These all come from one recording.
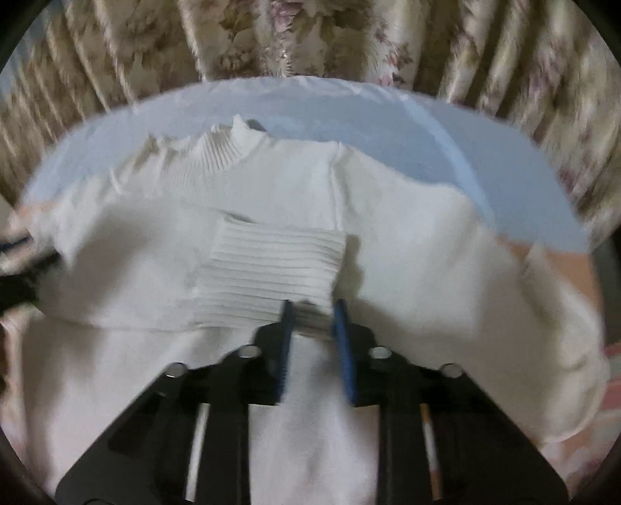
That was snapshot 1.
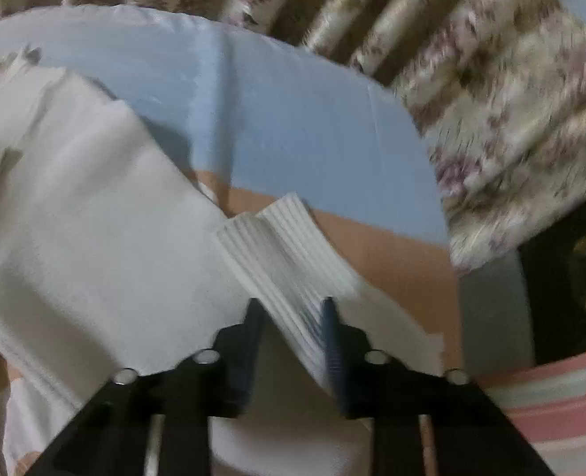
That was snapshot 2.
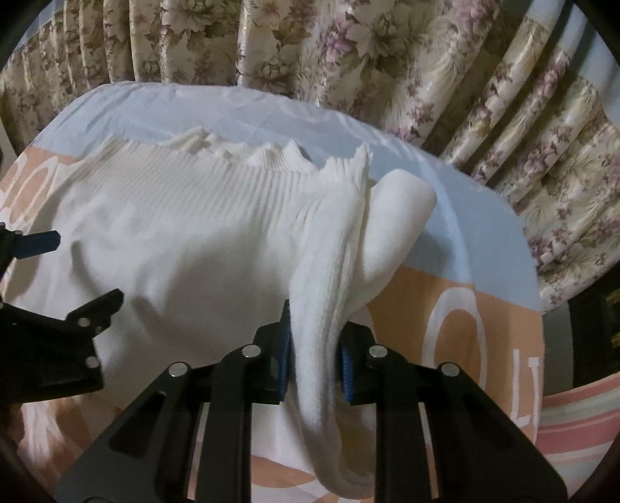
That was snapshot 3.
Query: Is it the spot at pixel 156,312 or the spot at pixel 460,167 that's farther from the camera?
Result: spot at pixel 460,167
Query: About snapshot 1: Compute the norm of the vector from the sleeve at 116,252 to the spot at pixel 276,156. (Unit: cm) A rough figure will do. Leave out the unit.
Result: 15
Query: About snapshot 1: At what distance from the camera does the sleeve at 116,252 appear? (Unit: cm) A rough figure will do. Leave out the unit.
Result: 14
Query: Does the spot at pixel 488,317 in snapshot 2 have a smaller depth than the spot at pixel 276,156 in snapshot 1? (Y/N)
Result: N
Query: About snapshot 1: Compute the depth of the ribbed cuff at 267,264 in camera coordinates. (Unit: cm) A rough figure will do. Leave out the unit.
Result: 14
